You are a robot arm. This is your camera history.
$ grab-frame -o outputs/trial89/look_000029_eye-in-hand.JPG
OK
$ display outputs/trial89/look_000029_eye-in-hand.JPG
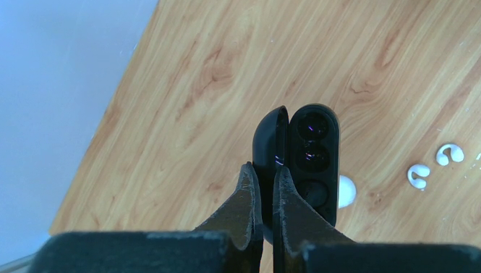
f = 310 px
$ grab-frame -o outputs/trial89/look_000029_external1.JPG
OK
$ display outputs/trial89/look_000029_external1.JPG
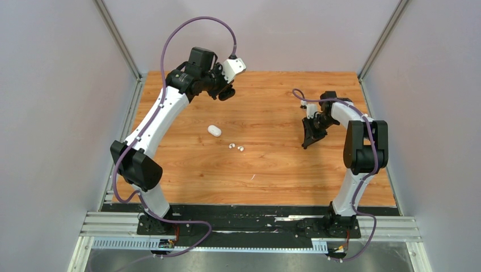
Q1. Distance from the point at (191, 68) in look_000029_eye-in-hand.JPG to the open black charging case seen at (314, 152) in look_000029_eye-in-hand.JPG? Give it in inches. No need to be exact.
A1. 15 inches

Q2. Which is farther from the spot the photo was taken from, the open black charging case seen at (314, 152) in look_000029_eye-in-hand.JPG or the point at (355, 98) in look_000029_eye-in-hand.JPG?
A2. the point at (355, 98) in look_000029_eye-in-hand.JPG

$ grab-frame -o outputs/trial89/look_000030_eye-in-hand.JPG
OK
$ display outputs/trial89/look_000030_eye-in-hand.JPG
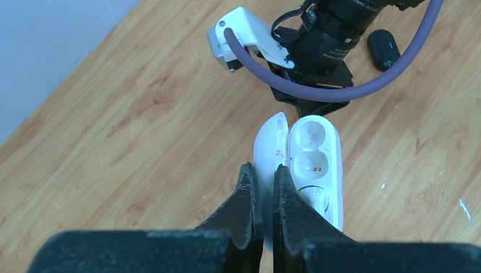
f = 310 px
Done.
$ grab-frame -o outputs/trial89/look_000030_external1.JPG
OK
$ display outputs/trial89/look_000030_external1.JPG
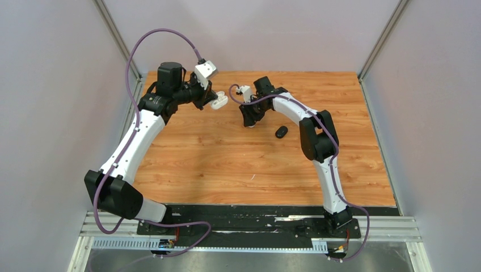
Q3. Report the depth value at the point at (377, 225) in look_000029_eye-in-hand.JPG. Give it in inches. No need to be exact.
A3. 15 inches

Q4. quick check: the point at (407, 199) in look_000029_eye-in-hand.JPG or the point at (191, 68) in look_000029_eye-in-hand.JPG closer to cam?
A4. the point at (407, 199) in look_000029_eye-in-hand.JPG

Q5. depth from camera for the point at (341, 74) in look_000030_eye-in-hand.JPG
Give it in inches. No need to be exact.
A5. 13 inches

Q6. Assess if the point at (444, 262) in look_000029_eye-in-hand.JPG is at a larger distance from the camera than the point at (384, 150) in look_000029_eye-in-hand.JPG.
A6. no

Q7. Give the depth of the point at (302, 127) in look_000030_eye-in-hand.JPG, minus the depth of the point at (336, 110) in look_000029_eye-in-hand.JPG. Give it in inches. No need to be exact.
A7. -10 inches

